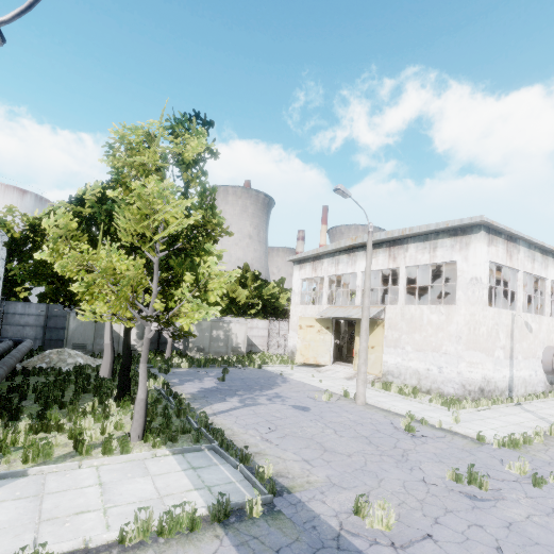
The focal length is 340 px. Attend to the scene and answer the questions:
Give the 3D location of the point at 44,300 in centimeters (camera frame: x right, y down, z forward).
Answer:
(-2303, 245, 3447)

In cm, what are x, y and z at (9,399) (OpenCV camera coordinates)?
(-965, 445, 1235)

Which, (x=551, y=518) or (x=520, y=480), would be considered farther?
(x=520, y=480)

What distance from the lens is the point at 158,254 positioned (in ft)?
35.1

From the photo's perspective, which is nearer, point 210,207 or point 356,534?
point 356,534

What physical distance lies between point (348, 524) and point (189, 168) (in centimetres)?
1058

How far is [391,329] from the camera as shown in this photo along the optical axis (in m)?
22.8

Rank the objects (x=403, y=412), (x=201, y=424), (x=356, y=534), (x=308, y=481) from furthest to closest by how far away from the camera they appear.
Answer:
1. (x=403, y=412)
2. (x=201, y=424)
3. (x=308, y=481)
4. (x=356, y=534)

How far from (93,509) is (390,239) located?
73.4 ft

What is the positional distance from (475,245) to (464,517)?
1568 cm

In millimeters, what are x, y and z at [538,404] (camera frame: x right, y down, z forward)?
(15185, 7431, 18767)

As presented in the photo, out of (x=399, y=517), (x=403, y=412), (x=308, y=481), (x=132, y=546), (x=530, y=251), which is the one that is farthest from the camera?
(x=530, y=251)

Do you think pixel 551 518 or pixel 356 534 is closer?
pixel 356 534

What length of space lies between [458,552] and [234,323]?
26951 millimetres

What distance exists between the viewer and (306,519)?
6179mm

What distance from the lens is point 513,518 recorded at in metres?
6.60

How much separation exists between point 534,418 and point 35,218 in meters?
22.0

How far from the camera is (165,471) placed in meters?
7.82

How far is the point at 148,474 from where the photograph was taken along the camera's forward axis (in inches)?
300

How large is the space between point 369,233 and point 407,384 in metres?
10.2

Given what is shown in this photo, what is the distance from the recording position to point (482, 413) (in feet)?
52.1

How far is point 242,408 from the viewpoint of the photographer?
1383 centimetres

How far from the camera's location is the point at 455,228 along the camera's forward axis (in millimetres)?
19869
